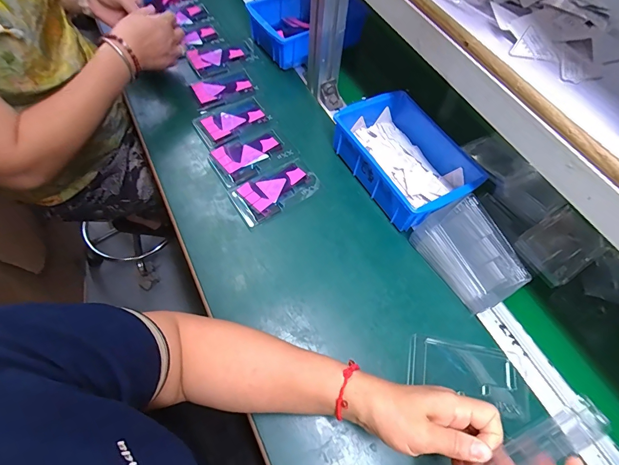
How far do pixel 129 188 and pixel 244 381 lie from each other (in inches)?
21.60

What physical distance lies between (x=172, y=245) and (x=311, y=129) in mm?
712

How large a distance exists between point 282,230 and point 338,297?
0.397 ft

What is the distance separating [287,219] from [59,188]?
494 millimetres

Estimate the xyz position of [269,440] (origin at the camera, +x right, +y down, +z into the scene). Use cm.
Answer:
(-4.2, 21.9, 37.9)

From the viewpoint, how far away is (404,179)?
51.5 centimetres

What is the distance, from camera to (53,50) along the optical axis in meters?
0.539

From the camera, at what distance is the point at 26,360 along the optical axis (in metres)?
0.190

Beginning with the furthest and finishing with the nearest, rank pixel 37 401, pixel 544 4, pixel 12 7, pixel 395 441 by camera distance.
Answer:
pixel 12 7
pixel 544 4
pixel 395 441
pixel 37 401

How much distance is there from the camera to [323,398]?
0.337 meters

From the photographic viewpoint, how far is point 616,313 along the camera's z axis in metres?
0.480

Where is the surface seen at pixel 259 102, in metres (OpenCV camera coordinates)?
(-0.086, -0.225, 0.619)

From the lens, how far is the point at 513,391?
16.02 inches

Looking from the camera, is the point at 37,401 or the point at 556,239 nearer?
the point at 37,401

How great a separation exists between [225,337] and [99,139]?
1.746ft

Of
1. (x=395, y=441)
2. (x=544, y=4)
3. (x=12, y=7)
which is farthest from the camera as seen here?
(x=12, y=7)

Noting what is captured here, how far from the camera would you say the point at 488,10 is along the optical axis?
0.371 metres

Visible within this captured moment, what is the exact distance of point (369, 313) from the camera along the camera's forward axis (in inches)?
17.74

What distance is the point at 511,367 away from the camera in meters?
0.420

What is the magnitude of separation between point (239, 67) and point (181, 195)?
0.932 feet

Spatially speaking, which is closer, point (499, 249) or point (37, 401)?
point (37, 401)

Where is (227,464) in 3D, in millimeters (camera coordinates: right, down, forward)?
(-99, 280, 433)

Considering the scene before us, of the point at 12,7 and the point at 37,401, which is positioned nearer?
the point at 37,401
